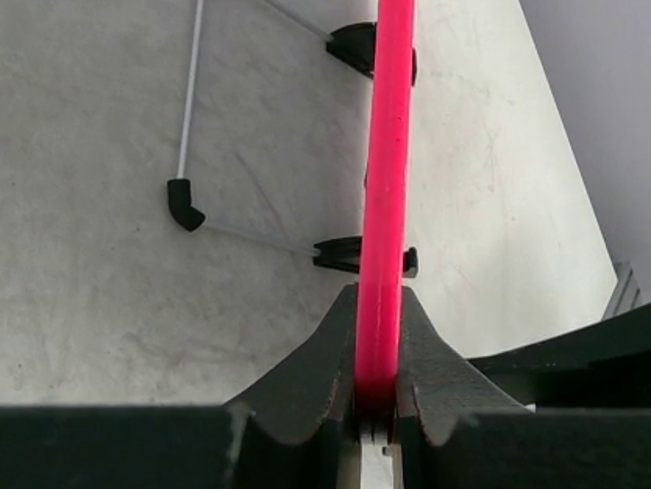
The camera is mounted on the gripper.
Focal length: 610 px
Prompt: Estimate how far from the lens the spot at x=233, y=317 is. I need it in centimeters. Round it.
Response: 32 cm

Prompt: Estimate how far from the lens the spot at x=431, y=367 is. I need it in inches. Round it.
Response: 4 in

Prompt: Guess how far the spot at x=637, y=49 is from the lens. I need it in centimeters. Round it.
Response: 68 cm

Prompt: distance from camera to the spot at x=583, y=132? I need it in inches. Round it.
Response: 30 in

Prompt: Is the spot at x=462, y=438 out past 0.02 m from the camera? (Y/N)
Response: Y

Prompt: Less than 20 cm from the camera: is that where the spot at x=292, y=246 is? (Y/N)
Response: N

